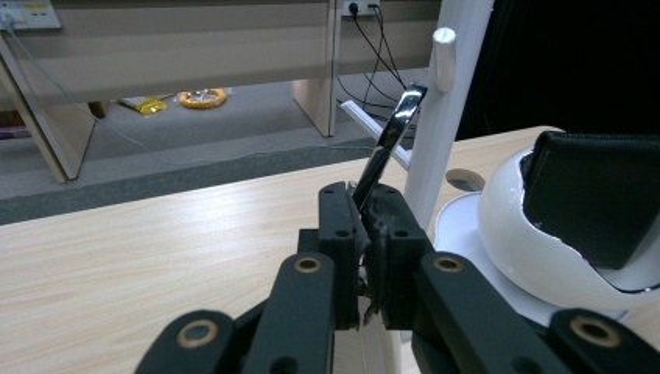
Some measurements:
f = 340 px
What's farther from the viewpoint: the spot at pixel (439, 155) or the spot at pixel (301, 137)?

The spot at pixel (301, 137)

I need to know if the spot at pixel (361, 36) is closer than 0.7 m to the camera.

No

How distant is the spot at pixel (301, 137) from the spot at pixel (176, 270)?

Around 1.46 m

what depth is the spot at pixel (475, 206) at

Around 0.36 m

depth of the spot at pixel (223, 155)

Around 1.54 m

